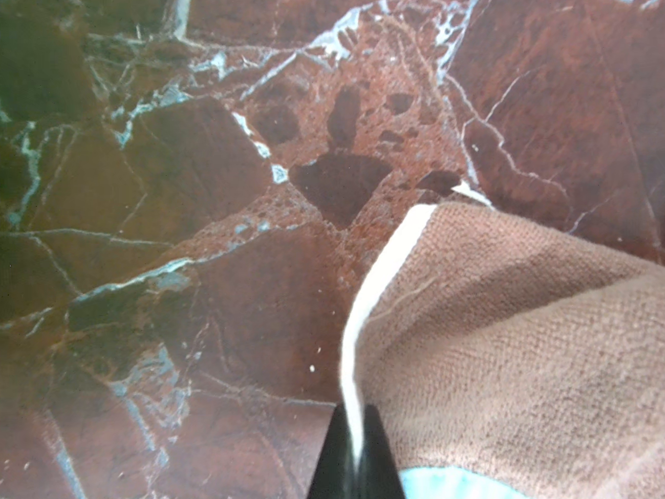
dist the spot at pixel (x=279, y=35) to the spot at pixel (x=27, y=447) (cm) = 16.0
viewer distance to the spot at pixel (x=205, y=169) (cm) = 12.0
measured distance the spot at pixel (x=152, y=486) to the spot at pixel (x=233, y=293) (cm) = 6.9
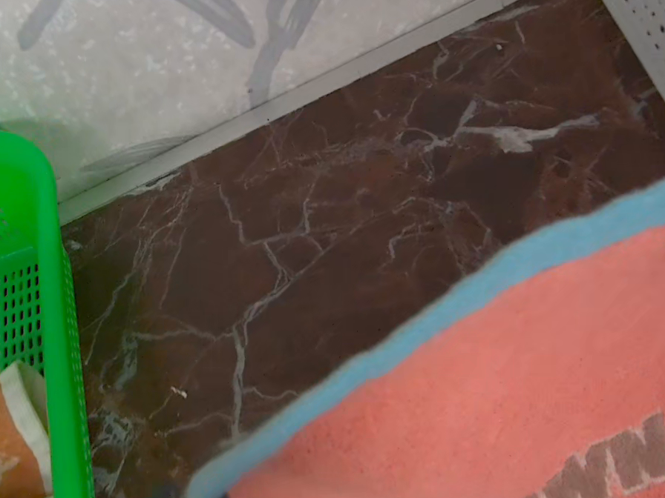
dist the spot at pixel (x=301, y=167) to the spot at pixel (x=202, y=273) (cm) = 10.6
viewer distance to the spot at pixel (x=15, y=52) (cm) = 28.0
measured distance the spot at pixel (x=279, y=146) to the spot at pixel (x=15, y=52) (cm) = 20.0
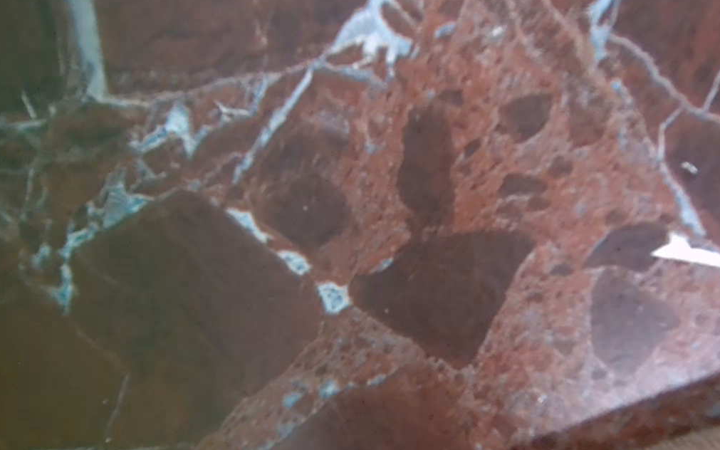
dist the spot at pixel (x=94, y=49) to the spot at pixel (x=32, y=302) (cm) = 4.9
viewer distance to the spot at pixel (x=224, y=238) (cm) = 9.4
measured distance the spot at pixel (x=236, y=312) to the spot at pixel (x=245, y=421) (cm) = 2.1
